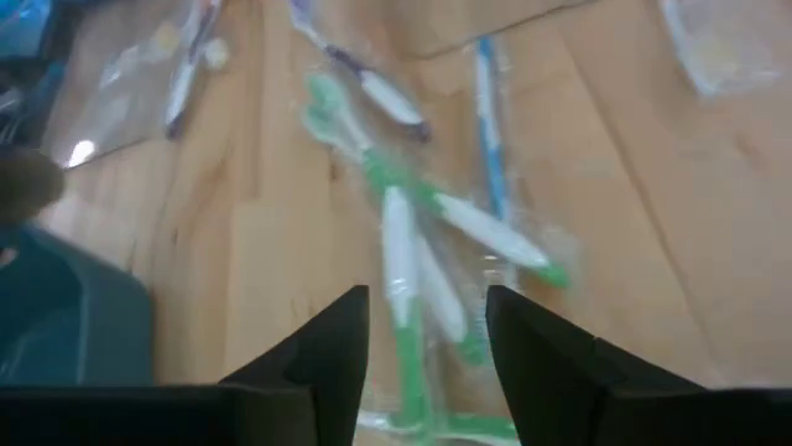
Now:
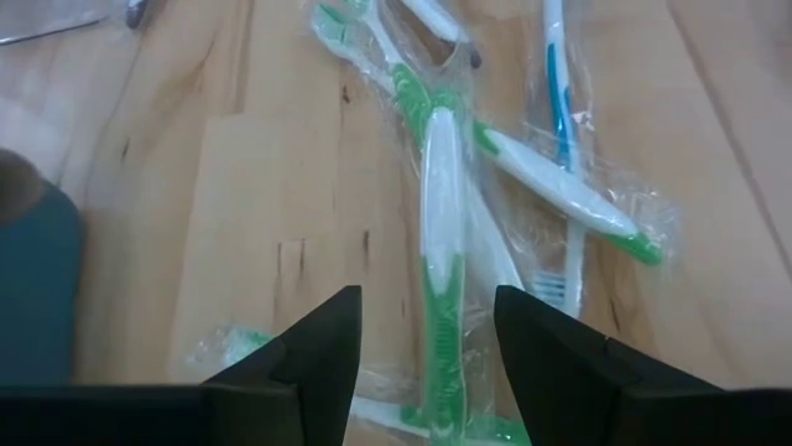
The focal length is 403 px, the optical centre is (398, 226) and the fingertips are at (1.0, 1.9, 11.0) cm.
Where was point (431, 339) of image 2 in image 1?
[401, 363]
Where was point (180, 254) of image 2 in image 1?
[224, 316]
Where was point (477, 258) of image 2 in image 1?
[429, 298]
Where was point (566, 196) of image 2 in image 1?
[497, 241]
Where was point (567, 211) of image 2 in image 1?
[498, 253]
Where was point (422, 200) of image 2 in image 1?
[386, 258]
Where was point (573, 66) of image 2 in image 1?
[505, 127]
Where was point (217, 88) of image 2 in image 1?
[238, 179]
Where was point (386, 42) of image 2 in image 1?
[357, 132]
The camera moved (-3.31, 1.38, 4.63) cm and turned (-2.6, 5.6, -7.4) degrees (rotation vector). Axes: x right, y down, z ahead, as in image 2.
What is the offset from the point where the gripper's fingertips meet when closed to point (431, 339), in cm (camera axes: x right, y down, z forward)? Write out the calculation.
In image 1: (401, 363)
Lens distortion: small
With the camera's turn undone = (401, 363) rotated by (2.6, -5.6, 7.4) degrees = (345, 340)
Parallax in x = 345 - 431 = -86 px
Pixels from centre = 345 - 398 = -53 px
Depth = (focal length * move right - pixels from centre * move ahead) / parallax = (403 * (-3.31) - (-53) * 4.63) / (-86) = (-1333.93 - (-245.39)) / (-86) = -1088.54 / (-86) = 12.7 cm
Right of the camera = (x - centre x) * depth / focal length = (431 - 398) * 12.7 / 403 = 1.0 cm
Down from the camera = (y - centre y) * depth / focal length = (339 - 226) * 12.7 / 403 = 3.6 cm
Offset = (right, down, depth) - fingertips = (1.0, 3.6, 12.7) - (1.0, 1.9, 11.0) = (0.0, 1.7, 1.7) cm
Is that point where the fingertips would close? no
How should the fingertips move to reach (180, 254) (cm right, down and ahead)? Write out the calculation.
In image 1: (224, 316)
Lens distortion: small
With the camera's turn undone = (224, 316) rotated by (2.6, -5.6, 7.4) degrees = (167, 274)
Parallax in y = 274 - 254 = 20 px
Pixels from centre = 274 - 226 = 48 px
Depth = (focal length * move down - pixels from centre * move ahead) / parallax = (403 * 1.38 - 48 * 4.63) / 20 = (556.14 - 222.24) / 20 = 333.9 / 20 = 16.7 cm
Right of the camera = (x - centre x) * depth / focal length = (180 - 398) * 16.7 / 403 = -9.0 cm
Down from the camera = (y - centre y) * depth / focal length = (254 - 226) * 16.7 / 403 = 1.2 cm
Offset = (right, down, depth) - fingertips = (-9.0, 1.2, 16.7) - (1.0, 1.9, 11.0) = (-10.0, -0.7, 5.7) cm
Is that point where the fingertips would close? no
